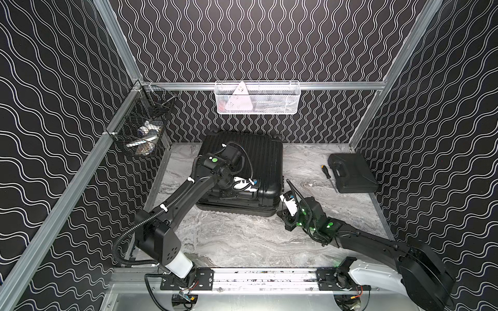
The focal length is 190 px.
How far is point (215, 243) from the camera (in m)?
0.847
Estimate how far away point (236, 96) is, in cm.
91.6
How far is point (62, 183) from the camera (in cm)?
56.7
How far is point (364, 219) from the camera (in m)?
0.915
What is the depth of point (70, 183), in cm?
57.5
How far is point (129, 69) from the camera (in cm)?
87.0
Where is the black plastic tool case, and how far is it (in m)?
(352, 172), 1.020 m
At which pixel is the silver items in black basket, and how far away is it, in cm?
(147, 134), 87.5 cm
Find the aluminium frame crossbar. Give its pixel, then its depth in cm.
(146, 85), 92.7 cm
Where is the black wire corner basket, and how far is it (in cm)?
(138, 129), 85.5 cm
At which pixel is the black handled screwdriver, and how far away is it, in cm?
(325, 169), 107.9 cm
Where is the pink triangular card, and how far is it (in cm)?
(240, 100), 88.5 cm
